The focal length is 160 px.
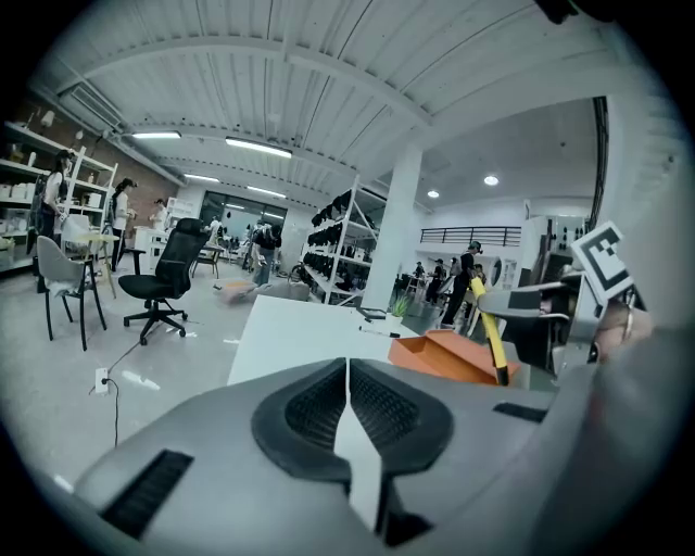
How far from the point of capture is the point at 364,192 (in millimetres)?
1913

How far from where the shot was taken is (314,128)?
6.887ft

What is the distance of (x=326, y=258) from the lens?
211.5 centimetres

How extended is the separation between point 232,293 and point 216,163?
13.975ft

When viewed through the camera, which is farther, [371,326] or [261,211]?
[261,211]

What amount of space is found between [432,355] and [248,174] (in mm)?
5778

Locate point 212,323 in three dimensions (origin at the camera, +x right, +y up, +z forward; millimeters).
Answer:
(-1534, -520, 1529)

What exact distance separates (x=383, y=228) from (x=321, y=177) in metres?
3.008

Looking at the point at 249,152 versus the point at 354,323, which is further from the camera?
the point at 249,152

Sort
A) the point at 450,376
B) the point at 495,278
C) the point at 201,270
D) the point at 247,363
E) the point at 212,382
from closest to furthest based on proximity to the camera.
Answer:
the point at 247,363 → the point at 450,376 → the point at 212,382 → the point at 495,278 → the point at 201,270

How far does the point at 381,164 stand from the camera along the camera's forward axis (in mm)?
2452

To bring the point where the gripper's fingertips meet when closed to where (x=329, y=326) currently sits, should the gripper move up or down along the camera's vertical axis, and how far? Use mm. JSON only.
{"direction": "down", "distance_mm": 108}

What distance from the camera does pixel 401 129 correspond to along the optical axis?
5.831 ft

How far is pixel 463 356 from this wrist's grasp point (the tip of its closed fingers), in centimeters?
36.2

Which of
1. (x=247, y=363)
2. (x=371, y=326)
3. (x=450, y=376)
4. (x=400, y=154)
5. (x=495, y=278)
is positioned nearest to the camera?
(x=247, y=363)

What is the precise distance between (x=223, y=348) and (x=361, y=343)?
1.495m

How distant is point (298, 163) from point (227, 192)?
9.785ft

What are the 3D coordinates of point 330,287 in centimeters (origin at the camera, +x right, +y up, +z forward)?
(-19.0, -11.3, 190.7)

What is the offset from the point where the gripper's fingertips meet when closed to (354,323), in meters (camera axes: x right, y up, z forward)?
(0.021, -0.119, 0.497)

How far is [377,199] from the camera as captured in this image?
2.009 metres

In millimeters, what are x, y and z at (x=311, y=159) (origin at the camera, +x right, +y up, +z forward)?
(-712, 2368, 2818)

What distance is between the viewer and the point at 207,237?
1.379 metres

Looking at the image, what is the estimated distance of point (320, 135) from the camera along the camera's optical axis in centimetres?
224.9

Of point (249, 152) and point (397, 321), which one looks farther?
point (249, 152)

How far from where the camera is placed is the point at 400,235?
185.7 cm

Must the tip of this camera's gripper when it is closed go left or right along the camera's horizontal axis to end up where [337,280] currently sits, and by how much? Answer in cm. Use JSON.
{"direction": "left", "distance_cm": 14.5}

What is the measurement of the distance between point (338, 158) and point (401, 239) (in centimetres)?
234.1
